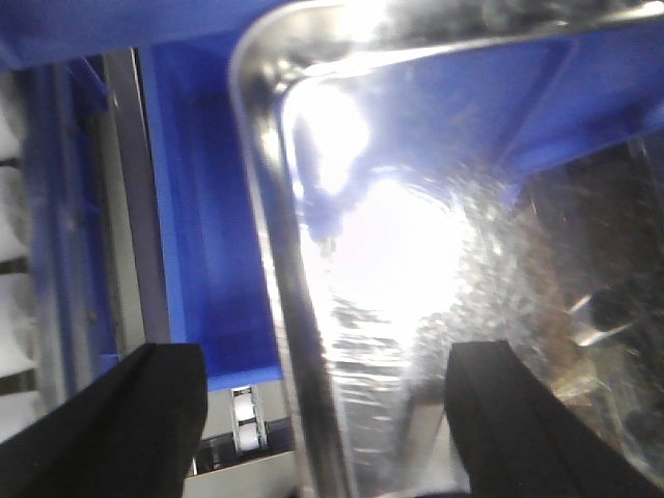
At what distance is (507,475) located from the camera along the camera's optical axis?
0.07 m

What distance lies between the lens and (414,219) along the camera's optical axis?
0.21 m

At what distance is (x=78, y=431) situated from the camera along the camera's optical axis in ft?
0.25

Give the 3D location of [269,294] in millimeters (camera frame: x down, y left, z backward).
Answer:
(23, 16, -172)

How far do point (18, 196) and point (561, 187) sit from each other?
218mm

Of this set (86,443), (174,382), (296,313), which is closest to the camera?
(86,443)

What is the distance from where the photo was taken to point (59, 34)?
0.527 ft

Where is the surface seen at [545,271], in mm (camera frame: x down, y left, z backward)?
(19, -95, -216)

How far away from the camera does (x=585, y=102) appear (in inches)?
8.71

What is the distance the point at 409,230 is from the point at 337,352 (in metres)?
0.06

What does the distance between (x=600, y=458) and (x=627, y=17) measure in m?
0.18

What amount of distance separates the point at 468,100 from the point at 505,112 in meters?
0.02

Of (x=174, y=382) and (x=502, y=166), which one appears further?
(x=502, y=166)

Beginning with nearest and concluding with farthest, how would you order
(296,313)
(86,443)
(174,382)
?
(86,443) < (174,382) < (296,313)

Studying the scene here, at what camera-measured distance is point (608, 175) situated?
0.24 m

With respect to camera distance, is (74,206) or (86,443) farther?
(74,206)

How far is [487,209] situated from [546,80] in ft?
0.18

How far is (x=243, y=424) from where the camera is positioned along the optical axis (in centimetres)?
80.6

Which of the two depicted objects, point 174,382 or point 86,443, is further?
point 174,382

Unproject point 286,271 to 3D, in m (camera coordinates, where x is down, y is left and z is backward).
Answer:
(0.017, 0.012, -0.193)

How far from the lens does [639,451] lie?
0.22 m

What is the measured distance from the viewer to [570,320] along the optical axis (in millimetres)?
216

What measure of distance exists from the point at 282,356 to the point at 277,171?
0.07 metres
